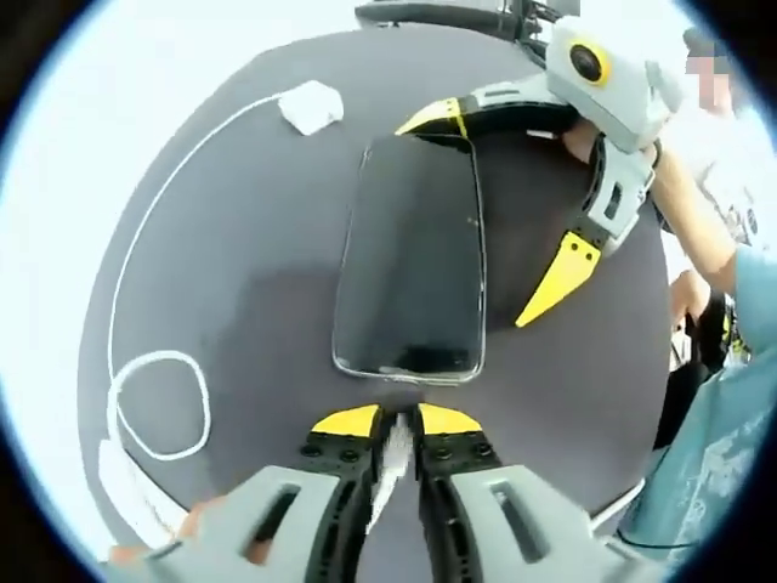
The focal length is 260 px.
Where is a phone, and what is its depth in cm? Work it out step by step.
Pixel: (410, 290)
Endpoints: (343, 258), (484, 261)
Size in pixels = √((484 − 343)² + (261 − 258)²) = 141 px
True size ≈ 7.6 cm
Distance from the camera = focal length × true size ÷ size in pixels = 260 × 7.6 ÷ 141 = 14.0 cm
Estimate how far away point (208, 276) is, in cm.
15.3
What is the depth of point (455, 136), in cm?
15.6
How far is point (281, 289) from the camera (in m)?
0.143
